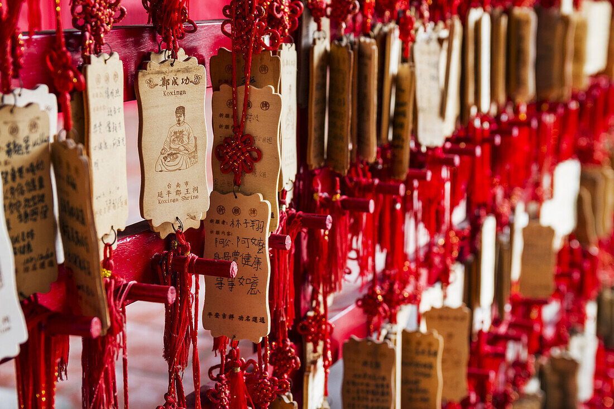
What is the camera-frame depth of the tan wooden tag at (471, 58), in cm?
153.3
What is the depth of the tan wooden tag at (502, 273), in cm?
192.7
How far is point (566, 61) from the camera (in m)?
1.942
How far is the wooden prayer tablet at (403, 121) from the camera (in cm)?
138.9
